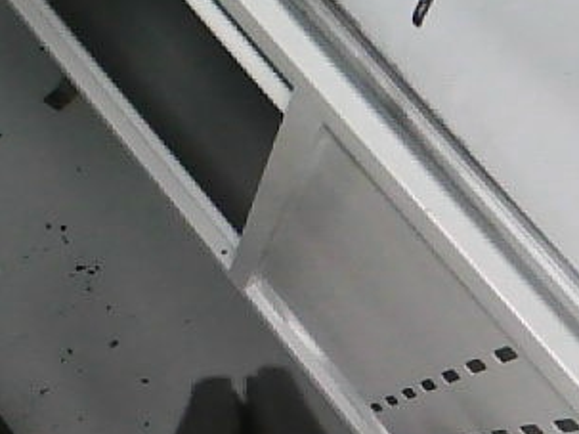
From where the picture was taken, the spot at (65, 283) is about 1.147 metres away.
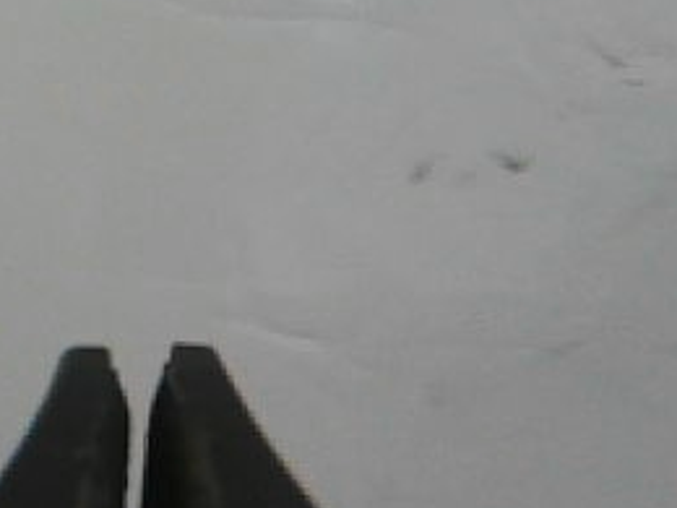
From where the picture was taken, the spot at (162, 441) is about 0.097 metres away.
